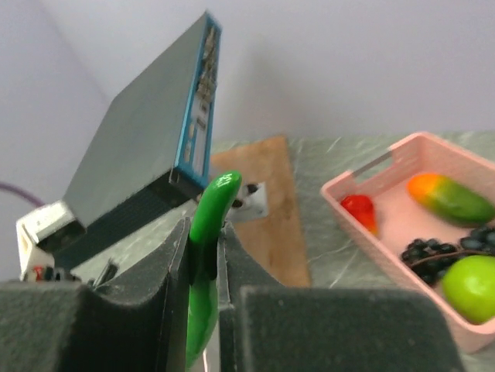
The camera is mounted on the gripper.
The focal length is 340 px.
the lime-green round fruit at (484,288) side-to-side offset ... 0.304 meters to the right
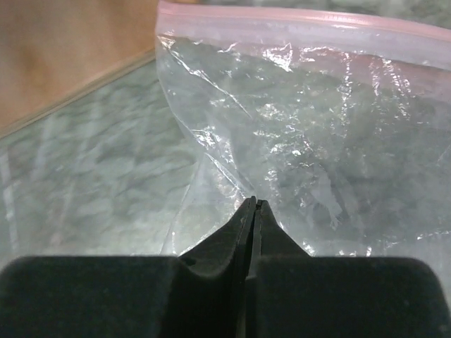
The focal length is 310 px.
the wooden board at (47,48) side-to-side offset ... 0.126 meters to the left
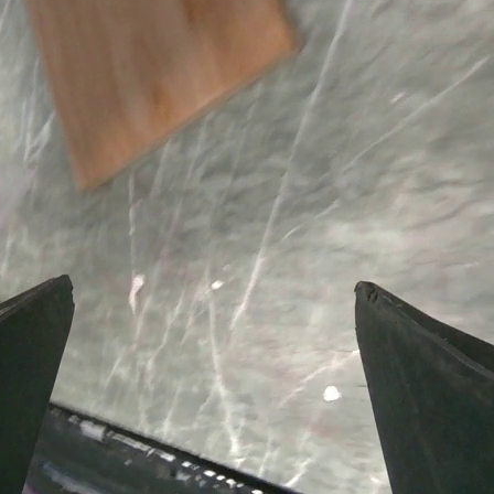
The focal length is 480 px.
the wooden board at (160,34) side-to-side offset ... 0.045 meters to the left
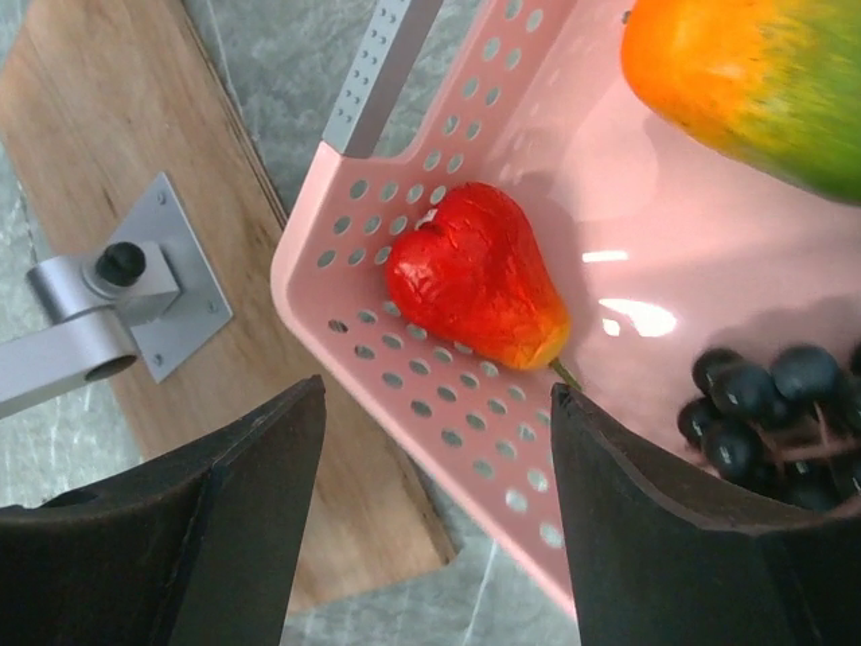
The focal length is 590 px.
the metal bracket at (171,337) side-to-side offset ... 0.176 meters to the left
